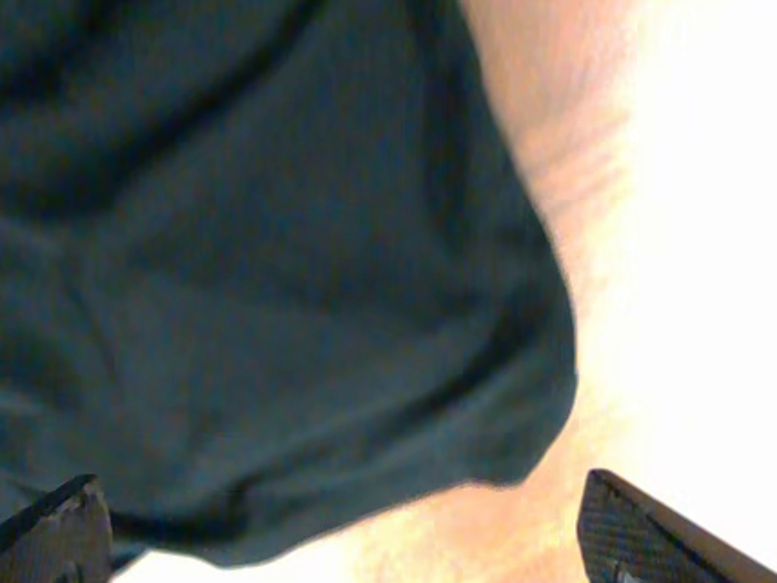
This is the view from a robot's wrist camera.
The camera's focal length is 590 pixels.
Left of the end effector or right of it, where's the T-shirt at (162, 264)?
left
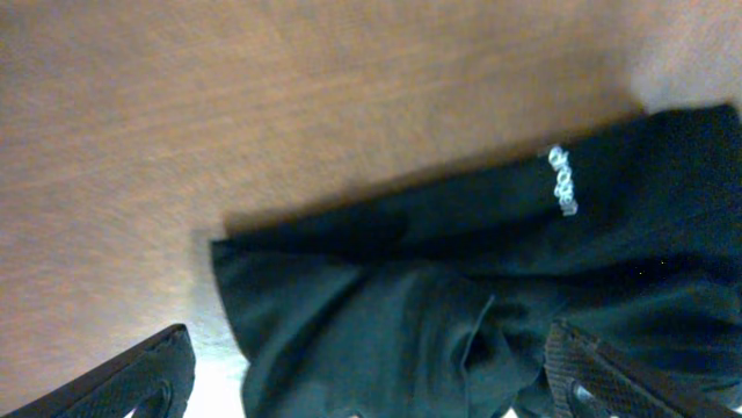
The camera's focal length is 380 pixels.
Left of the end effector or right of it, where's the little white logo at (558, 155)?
right
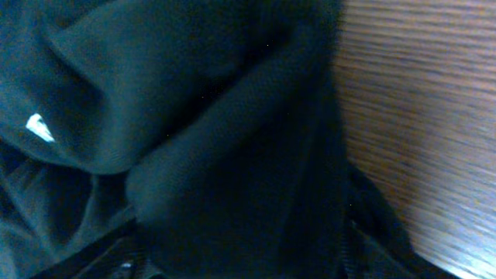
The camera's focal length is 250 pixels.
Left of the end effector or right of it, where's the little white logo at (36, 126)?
left
